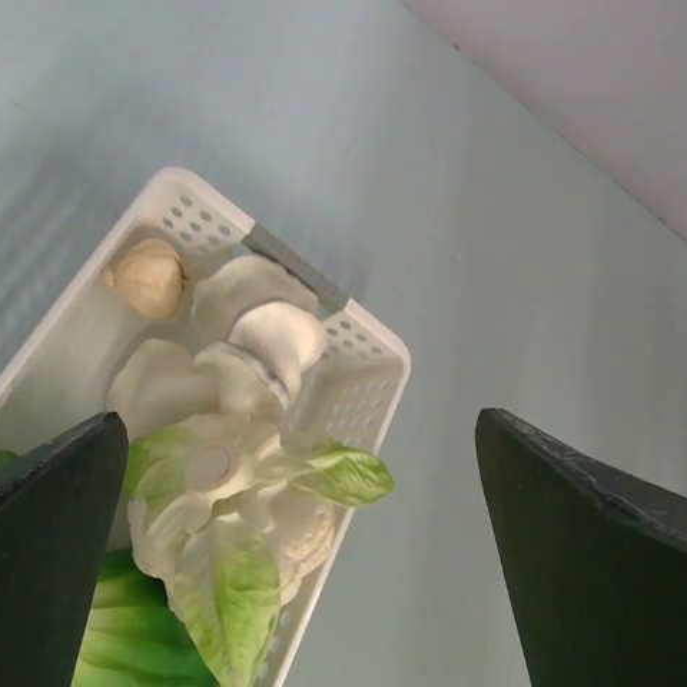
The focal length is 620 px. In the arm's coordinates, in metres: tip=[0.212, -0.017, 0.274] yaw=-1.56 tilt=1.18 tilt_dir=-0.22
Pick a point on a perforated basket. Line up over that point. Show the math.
Perforated basket: pixel (45, 394)
Going straight down, the gripper lands at: (84, 471)
Offset right in the picture ≈ -0.028 m
Offset up in the picture ≈ 0.045 m
Picture right, in the arm's axes = (cos(yaw), sin(yaw)) = (cos(-1.56), sin(-1.56)) = (0.011, -1.000)
Picture up, in the arm's axes = (-sin(yaw), cos(yaw)) = (1.000, 0.011)
Move = offset right * picture right + offset up * picture up = -0.028 * (0.011, -1.000) + 0.045 * (1.000, 0.011) = (0.045, 0.028) m
Target = tip + move = (0.212, -0.017) + (0.045, 0.028) = (0.257, 0.011) m
Distance to move = sqrt(0.045^2 + 0.028^2) = 0.053 m
Lined up before the move (within 0.02 m)? 0.053 >= 0.02, so no
